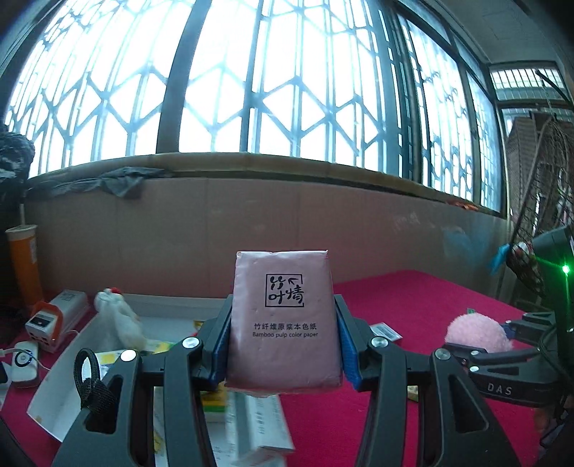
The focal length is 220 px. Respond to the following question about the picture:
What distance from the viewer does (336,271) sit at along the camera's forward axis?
543 mm

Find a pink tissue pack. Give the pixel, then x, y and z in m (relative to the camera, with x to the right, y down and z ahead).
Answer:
(283, 316), at (0.000, 0.032, 0.090)

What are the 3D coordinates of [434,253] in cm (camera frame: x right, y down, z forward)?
(58.5, 4.3, 71.5)

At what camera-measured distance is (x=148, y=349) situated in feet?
0.635

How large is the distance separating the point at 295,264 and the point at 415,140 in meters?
0.901

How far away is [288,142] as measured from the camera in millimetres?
676

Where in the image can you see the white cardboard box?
[54, 392]

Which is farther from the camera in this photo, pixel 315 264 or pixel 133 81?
pixel 133 81

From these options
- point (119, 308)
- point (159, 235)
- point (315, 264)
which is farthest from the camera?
point (159, 235)

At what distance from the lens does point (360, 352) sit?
69 mm

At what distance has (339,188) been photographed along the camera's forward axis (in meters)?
0.505

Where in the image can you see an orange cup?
(23, 259)

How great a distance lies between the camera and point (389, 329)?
0.929ft

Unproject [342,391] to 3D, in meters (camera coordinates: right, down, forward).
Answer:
(0.067, 0.174, 0.208)

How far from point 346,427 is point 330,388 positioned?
0.517 ft

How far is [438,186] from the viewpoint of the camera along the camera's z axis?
3.313 feet

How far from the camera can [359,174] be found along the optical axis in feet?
1.876

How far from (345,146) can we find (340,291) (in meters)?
0.547

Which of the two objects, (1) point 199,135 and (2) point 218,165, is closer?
(2) point 218,165

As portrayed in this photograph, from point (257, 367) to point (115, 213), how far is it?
425 mm
